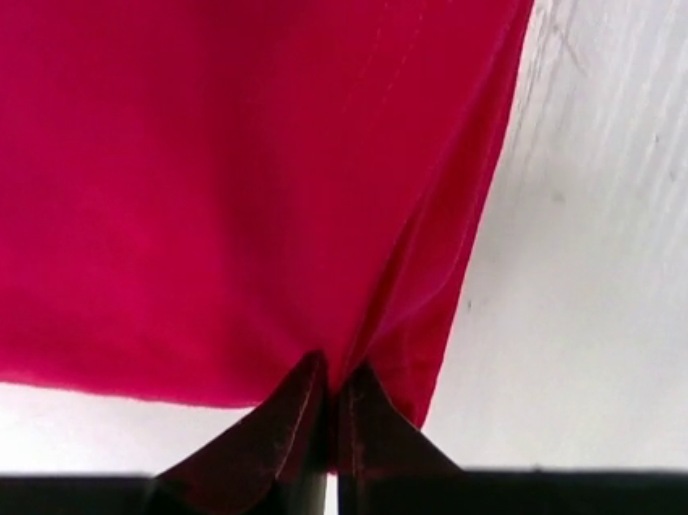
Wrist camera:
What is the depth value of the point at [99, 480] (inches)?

1.3 inches

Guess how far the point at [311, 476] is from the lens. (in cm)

8.3 centimeters

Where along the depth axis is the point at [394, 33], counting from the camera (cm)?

12.1 centimeters

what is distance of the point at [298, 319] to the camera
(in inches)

6.2 inches

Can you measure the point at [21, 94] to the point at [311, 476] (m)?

0.095 meters

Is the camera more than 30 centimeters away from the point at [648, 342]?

No

